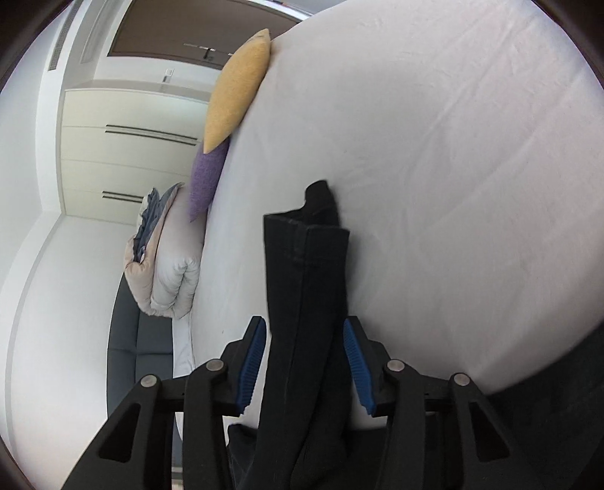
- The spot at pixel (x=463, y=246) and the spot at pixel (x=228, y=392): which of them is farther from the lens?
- the spot at pixel (x=463, y=246)
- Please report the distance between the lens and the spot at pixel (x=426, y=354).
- roughly 90 mm
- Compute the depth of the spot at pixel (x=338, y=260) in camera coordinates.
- roughly 135 mm
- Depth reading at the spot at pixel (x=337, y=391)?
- roughly 127 mm
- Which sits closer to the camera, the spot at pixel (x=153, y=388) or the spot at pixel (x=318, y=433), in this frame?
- the spot at pixel (x=153, y=388)
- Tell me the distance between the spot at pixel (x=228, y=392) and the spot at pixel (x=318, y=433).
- roughly 101 mm
